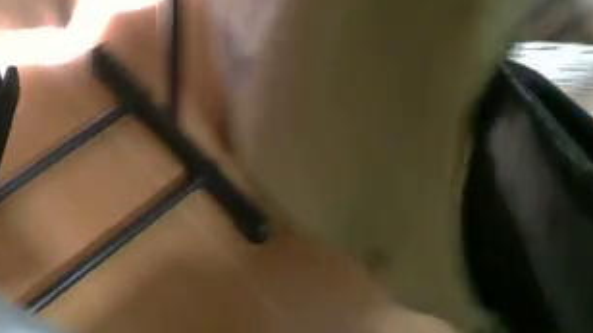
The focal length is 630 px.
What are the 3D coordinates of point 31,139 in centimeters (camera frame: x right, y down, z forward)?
(-36.7, -3.6, 83.1)

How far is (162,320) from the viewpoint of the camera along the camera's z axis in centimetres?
79.8

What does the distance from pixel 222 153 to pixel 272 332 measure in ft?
0.834

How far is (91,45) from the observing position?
83.7 cm

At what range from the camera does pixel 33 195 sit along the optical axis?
0.810 metres

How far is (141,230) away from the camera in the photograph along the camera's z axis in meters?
0.832

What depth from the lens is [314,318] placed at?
0.835 meters

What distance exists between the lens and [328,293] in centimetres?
85.5

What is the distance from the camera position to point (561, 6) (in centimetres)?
79.7

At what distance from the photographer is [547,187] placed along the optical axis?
12.1 cm

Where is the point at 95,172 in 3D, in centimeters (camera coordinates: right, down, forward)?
(-27.8, 0.9, 84.6)

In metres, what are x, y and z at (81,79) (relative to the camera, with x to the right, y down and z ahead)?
(-0.314, -0.127, 0.882)

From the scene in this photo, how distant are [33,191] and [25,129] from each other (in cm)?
9.3

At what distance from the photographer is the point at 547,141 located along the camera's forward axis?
12.0cm
